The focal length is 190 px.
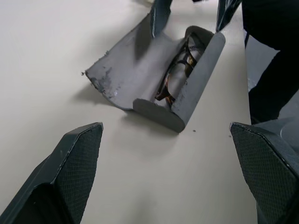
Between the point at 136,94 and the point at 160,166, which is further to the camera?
the point at 136,94

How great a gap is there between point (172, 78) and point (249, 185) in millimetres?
157

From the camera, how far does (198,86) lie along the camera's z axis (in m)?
0.191

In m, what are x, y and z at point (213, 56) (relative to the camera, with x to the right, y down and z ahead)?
(0.073, -0.066, 0.217)

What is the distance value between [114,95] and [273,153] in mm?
178

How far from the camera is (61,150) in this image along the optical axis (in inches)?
2.58

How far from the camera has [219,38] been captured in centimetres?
24.1

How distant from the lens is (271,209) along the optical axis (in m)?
0.067

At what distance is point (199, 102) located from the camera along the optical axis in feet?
0.696

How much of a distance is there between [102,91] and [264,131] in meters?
0.162

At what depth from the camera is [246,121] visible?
0.197 meters

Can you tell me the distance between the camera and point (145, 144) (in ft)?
0.592

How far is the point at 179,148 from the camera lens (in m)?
0.178

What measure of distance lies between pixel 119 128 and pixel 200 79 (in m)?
0.100

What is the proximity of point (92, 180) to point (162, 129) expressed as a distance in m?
0.115

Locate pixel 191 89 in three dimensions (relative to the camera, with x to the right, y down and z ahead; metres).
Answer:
(0.041, -0.023, 0.186)

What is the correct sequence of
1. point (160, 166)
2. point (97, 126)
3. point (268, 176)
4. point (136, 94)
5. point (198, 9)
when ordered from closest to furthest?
point (268, 176)
point (97, 126)
point (160, 166)
point (136, 94)
point (198, 9)

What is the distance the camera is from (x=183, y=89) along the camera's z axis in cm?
18.3

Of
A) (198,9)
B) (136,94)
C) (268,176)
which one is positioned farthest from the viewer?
(198,9)

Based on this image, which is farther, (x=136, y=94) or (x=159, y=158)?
(x=136, y=94)

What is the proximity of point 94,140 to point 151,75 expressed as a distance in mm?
165

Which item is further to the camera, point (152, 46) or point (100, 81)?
point (152, 46)

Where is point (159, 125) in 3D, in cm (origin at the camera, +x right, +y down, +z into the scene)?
(0.9, 1.4, 19.3)
